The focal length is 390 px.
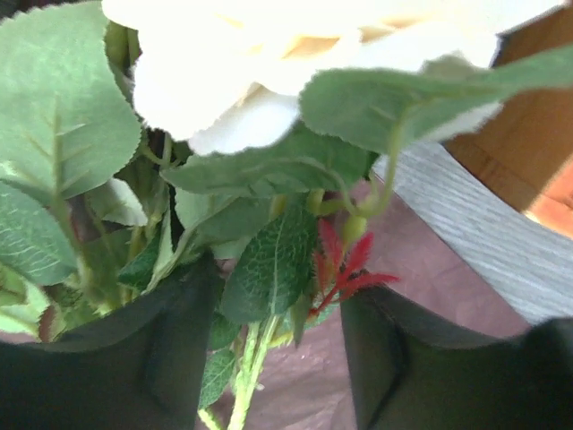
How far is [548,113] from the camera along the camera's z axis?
9.3 cm

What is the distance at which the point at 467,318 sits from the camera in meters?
0.169

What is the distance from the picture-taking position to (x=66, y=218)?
0.095 meters

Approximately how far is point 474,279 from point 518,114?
0.260 feet

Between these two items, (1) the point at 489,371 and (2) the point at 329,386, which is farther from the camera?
(2) the point at 329,386

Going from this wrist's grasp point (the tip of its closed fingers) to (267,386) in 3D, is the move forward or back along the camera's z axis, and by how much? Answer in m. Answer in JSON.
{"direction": "forward", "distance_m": 0.039}

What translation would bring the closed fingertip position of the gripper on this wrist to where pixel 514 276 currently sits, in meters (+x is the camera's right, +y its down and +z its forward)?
(0.099, 0.007, 0.012)

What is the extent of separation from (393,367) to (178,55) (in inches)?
2.59

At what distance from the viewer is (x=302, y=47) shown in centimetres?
6.3

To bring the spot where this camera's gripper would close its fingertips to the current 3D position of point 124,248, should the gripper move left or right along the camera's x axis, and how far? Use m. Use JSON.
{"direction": "left", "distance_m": 0.049}

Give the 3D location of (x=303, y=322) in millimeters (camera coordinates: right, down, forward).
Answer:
(5, 34, 122)

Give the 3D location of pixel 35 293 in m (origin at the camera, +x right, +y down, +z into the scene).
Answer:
(-0.075, 0.023, 0.113)

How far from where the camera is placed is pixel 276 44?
6.3 cm

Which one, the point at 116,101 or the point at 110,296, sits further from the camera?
the point at 110,296

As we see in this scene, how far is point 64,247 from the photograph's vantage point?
0.316 ft

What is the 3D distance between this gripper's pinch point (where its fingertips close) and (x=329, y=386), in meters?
0.082

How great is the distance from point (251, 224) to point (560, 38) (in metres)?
0.095

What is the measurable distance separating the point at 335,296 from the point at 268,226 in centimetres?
3.4

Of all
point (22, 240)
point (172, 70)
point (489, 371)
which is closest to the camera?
point (489, 371)

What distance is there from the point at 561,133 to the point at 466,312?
10.2 centimetres

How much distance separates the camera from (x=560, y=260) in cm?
15.8

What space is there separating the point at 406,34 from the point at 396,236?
93 millimetres

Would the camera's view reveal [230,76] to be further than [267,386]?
No

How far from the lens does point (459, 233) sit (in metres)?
0.149

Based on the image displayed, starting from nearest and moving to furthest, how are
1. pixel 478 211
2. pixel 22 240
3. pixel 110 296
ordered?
1. pixel 22 240
2. pixel 110 296
3. pixel 478 211

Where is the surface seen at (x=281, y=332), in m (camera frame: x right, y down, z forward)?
(-0.002, 0.040, 0.131)

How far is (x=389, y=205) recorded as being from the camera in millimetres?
139
